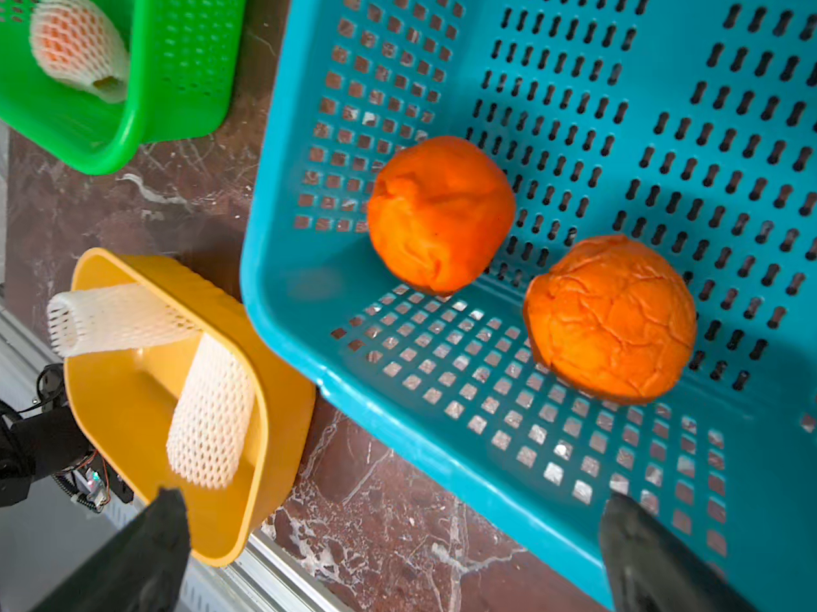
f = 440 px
direction to move the yellow tray at 117,408 to reach the blue basket at 293,307, left or right: right
toward the yellow tray at 117,408, the camera-relative depth direction for the blue basket at 293,307: farther
Sliding the blue basket at 293,307 over to the yellow tray at 117,408 would move it in the image in this vertical direction: down.
